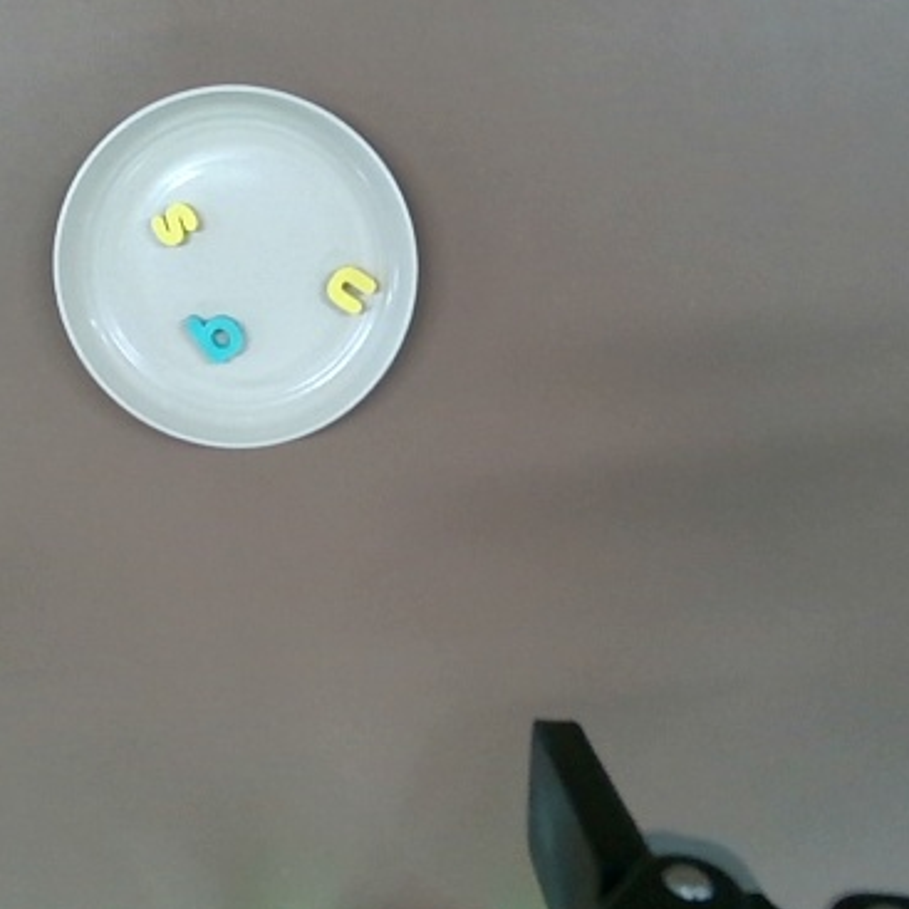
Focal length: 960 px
The breadth of the beige plate is about 7.8 inches.
